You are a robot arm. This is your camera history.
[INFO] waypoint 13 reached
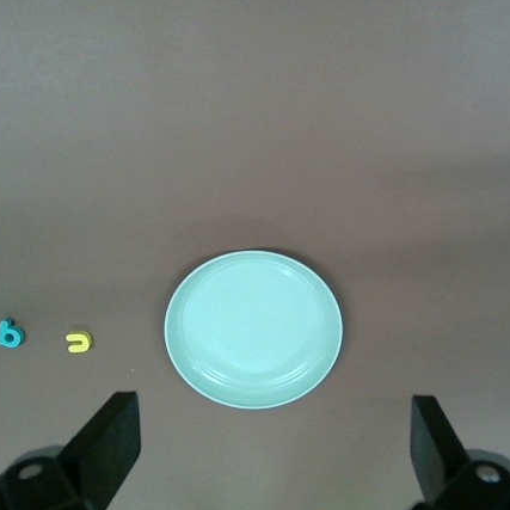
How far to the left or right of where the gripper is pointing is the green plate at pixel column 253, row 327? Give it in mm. left: 51
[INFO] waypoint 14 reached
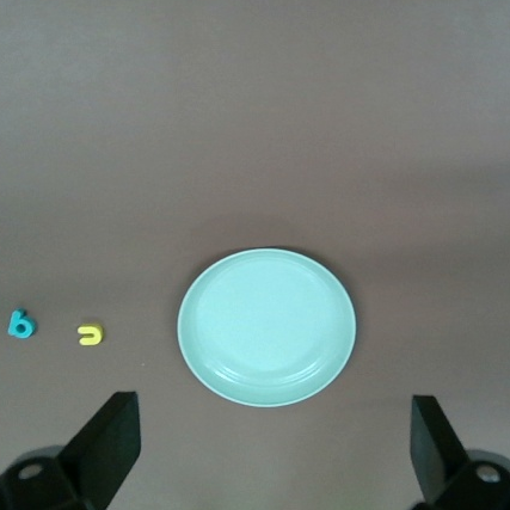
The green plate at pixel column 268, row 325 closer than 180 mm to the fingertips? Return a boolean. False
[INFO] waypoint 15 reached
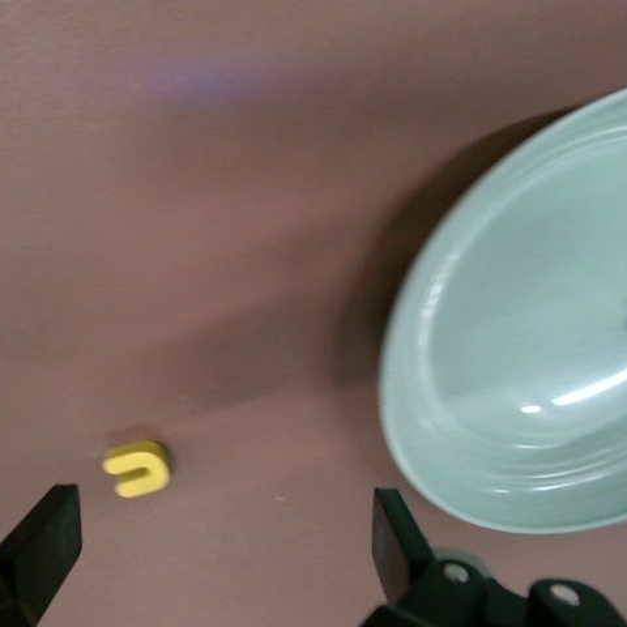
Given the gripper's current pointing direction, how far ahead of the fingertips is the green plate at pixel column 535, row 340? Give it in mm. 54
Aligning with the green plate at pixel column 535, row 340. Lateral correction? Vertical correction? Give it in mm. right: 127; up: 43
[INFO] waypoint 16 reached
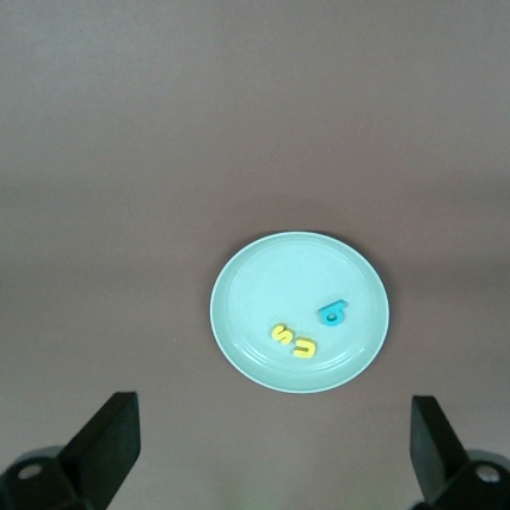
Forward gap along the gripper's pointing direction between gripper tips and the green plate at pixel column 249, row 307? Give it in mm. 363
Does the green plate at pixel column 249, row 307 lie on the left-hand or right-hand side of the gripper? left
